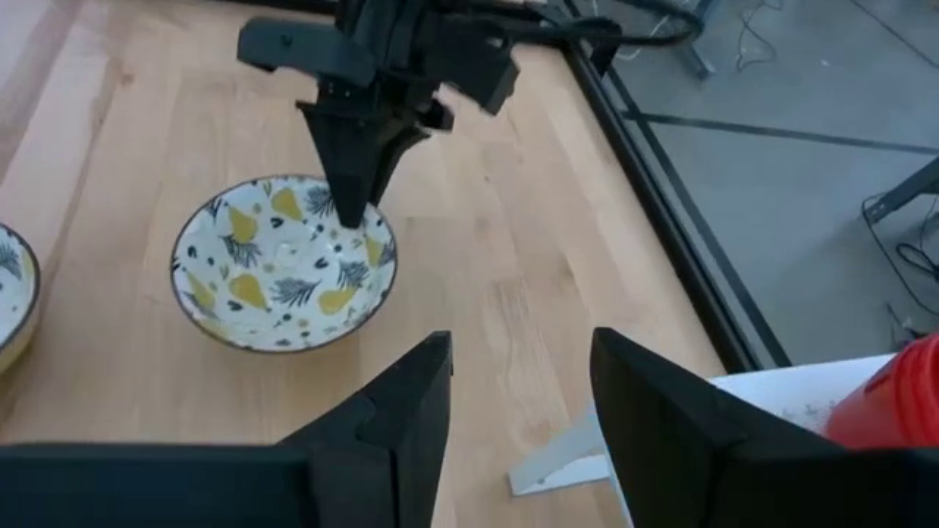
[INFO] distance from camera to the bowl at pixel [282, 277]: 29.2 cm
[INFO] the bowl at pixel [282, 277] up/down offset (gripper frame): 5.3 cm down
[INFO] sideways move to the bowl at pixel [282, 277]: 12.8 cm left
